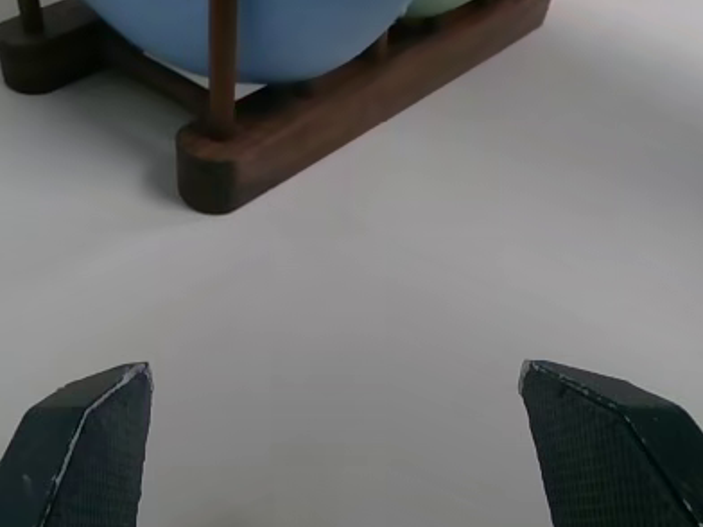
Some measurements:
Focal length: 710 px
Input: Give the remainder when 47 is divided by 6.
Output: 5
Input: Find the depth of pixel (542, 438). Use meters.
Output: 0.102 metres
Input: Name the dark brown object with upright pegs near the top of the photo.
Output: A wooden rack
Input: Work out how far pixel (463, 11) is from the camera's viewpoint. Use meters.
Output: 0.307 metres
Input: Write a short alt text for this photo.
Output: A gripper's two dark jaws point over a pale surface toward a dark wooden rack holding rounded blue and green items.
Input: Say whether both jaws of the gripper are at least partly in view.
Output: Yes, both are partly visible.
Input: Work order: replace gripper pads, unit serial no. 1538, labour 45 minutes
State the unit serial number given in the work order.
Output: The unit serial number is 1538.
Input: Need depth of the rack at (291, 117) from the camera. Use meters.
Output: 0.237 metres
